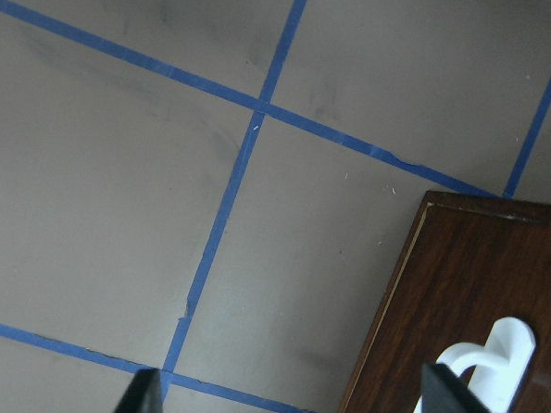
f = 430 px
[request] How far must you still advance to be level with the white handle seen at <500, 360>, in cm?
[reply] 6.4 centimeters
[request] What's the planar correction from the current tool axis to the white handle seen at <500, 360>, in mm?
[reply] right 117 millimeters, down 23 millimeters
